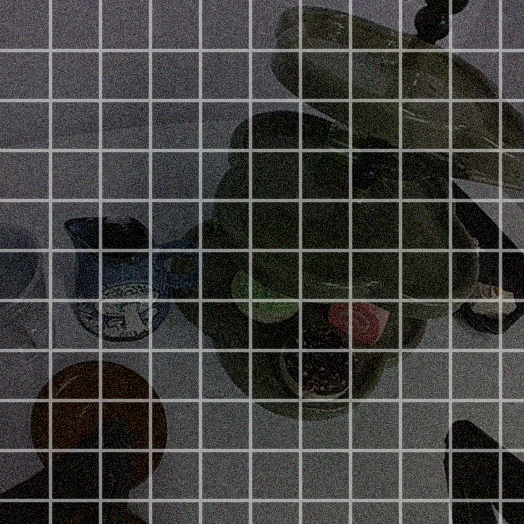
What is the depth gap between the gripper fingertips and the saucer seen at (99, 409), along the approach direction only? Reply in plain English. 11.0 centimetres.
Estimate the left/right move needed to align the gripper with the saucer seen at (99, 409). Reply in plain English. That's 15.0 centimetres left.
